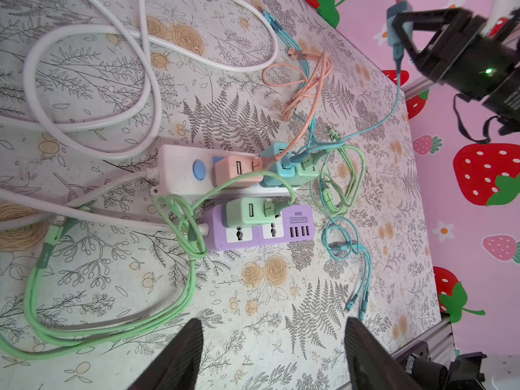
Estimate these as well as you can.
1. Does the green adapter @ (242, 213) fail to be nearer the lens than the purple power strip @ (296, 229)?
No.
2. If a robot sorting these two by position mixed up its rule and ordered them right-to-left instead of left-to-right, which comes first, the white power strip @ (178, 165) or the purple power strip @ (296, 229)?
The purple power strip.
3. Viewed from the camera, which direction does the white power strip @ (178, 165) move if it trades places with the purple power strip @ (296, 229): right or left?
Right.
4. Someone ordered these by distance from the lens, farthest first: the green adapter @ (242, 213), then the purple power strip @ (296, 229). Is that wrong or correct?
Wrong.
